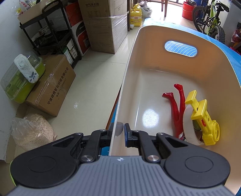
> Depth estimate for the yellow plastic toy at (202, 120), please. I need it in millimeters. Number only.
149
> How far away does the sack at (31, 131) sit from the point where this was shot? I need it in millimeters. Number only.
480
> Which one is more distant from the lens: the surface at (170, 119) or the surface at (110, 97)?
surface at (110, 97)
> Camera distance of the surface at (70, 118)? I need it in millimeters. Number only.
691
